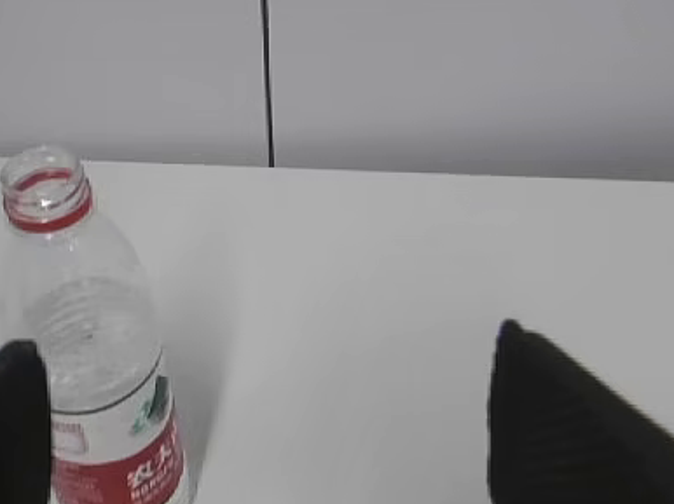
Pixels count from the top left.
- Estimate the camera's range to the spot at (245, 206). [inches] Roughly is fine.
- 24 inches
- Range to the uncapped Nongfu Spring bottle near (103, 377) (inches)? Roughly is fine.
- 13 inches
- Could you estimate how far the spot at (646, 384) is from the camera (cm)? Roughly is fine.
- 51 centimetres
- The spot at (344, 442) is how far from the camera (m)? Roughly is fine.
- 0.48 metres
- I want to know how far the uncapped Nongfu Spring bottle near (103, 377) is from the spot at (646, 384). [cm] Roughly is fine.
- 32 centimetres
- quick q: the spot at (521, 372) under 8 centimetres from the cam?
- no
